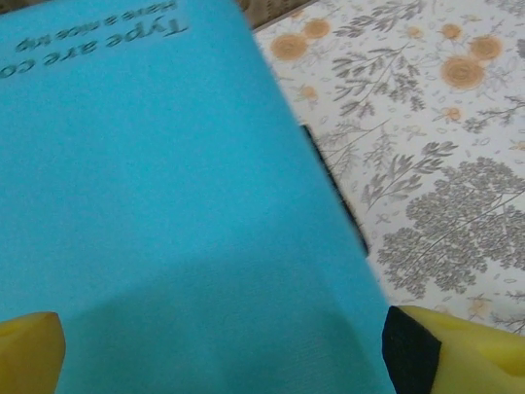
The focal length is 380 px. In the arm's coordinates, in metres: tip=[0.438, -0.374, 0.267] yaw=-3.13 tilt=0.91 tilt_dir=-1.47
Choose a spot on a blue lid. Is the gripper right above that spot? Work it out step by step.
Blue lid: at (117, 179)
Going straight down, the gripper lands at: (236, 337)
Gap right in the image ≈ -0.042 m
Gap up in the image ≈ 0.056 m
Image right, in the arm's axes = (cos(yaw), sin(yaw)) = (cos(-3.13), sin(-3.13)) = (-1.000, -0.012)
Image up, in the arm's axes = (-sin(yaw), cos(yaw)) = (0.012, -1.000)
Move = gap right × image right + gap up × image up = -0.042 × (-1.000, -0.012) + 0.056 × (0.012, -1.000) = (0.043, -0.055) m
Goal = tip + move = (0.438, -0.374) + (0.043, -0.055) = (0.481, -0.429) m
Distance to move = √(0.043² + (-0.055)²) = 0.070 m
Lined up (within 0.02 m)? 0.070 ≥ 0.02, so no
